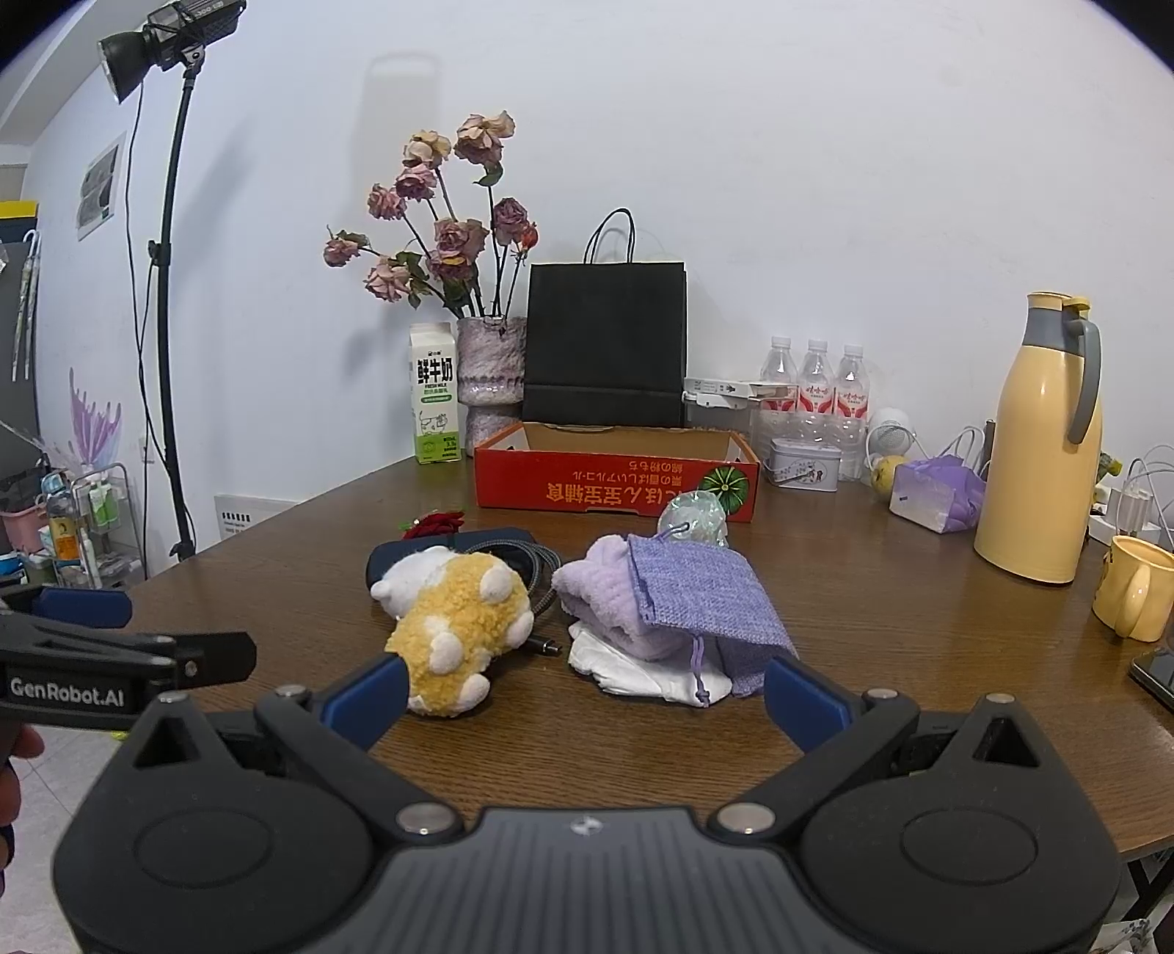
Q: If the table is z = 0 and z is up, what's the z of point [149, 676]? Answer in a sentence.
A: Its height is 12 centimetres.
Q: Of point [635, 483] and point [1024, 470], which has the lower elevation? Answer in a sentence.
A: Point [635, 483] is lower.
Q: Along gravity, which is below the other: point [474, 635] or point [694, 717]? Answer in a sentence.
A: Point [694, 717] is lower.
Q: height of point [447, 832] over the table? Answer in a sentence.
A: It's 15 centimetres up.
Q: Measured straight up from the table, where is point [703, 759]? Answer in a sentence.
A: It's 0 centimetres up.
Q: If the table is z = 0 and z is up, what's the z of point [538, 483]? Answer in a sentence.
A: It's 4 centimetres up.
